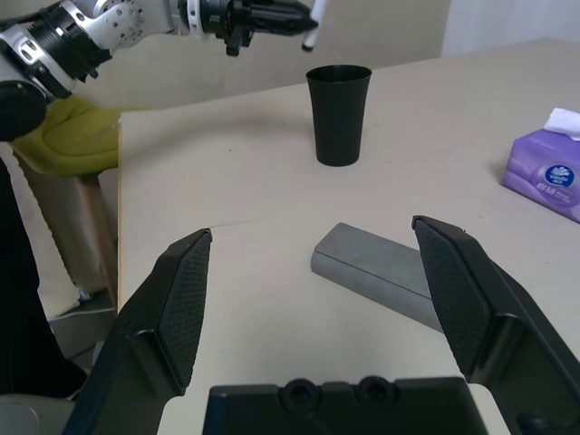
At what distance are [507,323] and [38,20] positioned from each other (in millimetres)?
464

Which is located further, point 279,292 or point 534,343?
point 279,292

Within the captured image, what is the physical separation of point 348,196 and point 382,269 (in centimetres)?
15.5

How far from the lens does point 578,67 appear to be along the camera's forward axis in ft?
2.477

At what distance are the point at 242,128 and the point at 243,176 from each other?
6.73 inches

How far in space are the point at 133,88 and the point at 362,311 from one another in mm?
1120

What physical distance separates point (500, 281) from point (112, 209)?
108.3 cm

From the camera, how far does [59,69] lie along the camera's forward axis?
368 mm

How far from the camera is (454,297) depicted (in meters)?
0.098

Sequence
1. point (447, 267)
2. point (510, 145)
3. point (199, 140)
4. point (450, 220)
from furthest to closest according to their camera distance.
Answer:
point (199, 140)
point (510, 145)
point (450, 220)
point (447, 267)

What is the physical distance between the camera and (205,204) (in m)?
0.448

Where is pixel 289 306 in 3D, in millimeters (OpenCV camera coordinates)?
(4, 78, 308)

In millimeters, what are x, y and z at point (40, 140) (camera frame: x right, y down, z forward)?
(-593, -185, 855)

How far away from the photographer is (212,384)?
257mm

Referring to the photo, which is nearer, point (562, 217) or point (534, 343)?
point (534, 343)

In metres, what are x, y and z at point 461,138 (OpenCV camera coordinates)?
(0.269, -0.119, 0.537)

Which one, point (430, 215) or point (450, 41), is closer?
point (430, 215)

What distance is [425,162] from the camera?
0.486 m

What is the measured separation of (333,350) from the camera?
0.272 metres

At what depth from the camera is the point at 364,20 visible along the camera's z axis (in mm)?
1128

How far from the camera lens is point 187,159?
55.4 cm

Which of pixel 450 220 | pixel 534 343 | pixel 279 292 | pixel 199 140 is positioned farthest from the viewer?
pixel 199 140

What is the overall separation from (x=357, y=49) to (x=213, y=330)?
114.3cm
